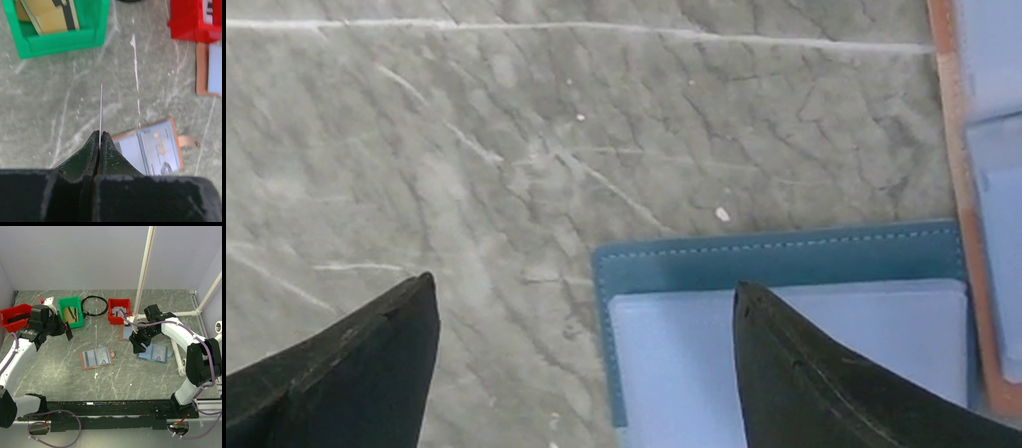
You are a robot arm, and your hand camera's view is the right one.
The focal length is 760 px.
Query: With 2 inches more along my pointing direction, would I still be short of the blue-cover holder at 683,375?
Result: nope
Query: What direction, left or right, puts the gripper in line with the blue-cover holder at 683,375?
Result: right
